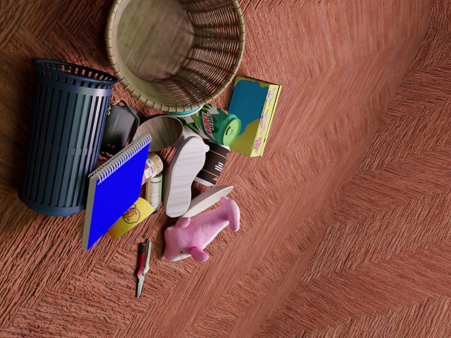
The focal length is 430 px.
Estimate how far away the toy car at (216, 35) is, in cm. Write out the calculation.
Edges: (216, 19), (216, 46)
Actual size ≈ 6.6 cm
Size in the image = 46 − 19 = 27 px
Distance = focal length × actual size ÷ size in the image = 430 × 6.6 ÷ 27 = 105.1 cm
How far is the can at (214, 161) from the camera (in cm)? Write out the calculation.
Edges: (219, 145), (205, 185)
Actual size ≈ 12.4 cm
Size in the image = √((219 − 205)² + (185 − 145)²) = 42 px
Distance = focal length × actual size ÷ size in the image = 430 × 12.4 ÷ 42 = 127.0 cm
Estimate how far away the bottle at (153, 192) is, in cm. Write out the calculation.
Edges: (156, 174), (154, 212)
Actual size ≈ 9.6 cm
Size in the image = √((156 − 154)² + (212 − 174)²) = 38 px
Distance = focal length × actual size ÷ size in the image = 430 × 9.6 ÷ 38 = 108.6 cm
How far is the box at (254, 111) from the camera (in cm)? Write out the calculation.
Edges: (259, 79), (239, 153)
Actual size ≈ 22.6 cm
Size in the image = √((259 − 239)² + (153 − 79)²) = 77 px
Distance = focal length × actual size ÷ size in the image = 430 × 22.6 ÷ 77 = 126.2 cm
